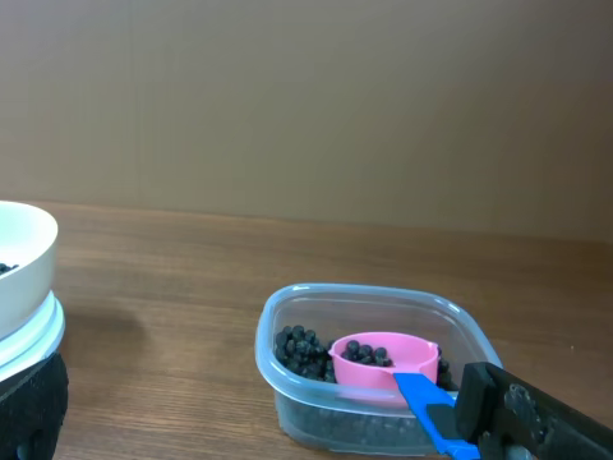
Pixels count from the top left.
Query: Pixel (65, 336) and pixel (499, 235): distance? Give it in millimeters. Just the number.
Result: 599
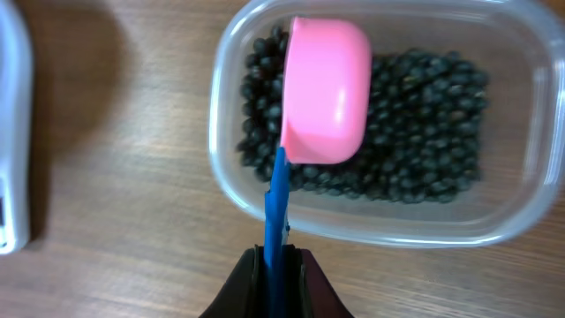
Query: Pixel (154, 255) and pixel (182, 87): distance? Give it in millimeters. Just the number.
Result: 134
